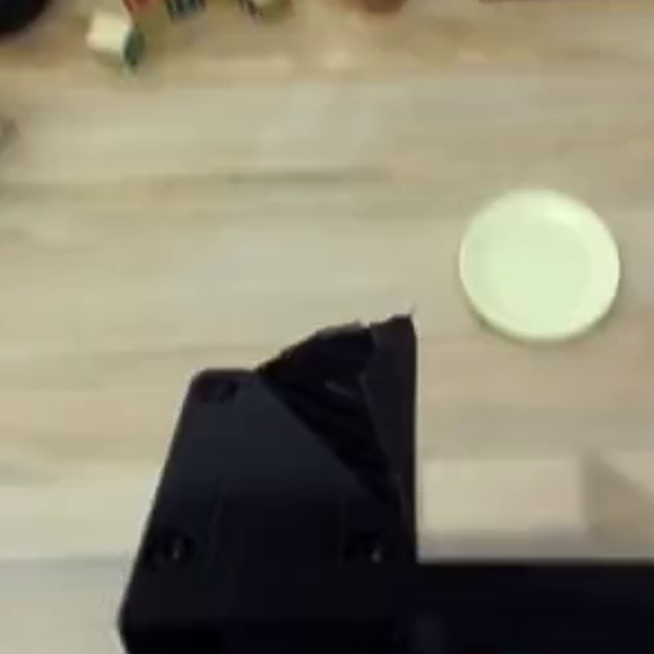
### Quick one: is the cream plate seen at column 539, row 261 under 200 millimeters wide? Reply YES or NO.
YES

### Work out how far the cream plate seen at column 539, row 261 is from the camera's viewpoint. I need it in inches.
Looks like 23.2 inches.

